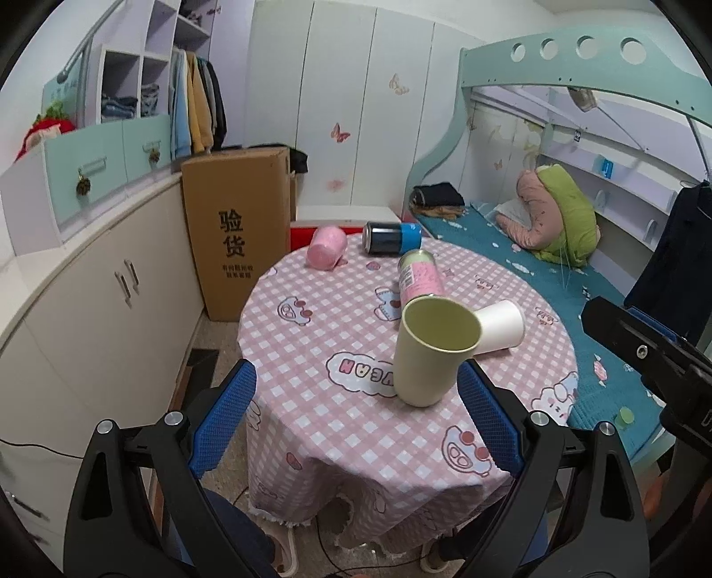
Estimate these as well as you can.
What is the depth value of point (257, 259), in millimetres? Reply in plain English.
The z-distance from the camera to point (257, 259) is 1168 mm.

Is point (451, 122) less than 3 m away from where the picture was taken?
Yes

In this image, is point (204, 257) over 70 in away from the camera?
No

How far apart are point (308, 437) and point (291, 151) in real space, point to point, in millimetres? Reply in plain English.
As the crow flies, point (308, 437) to point (291, 151) is 1478 mm.

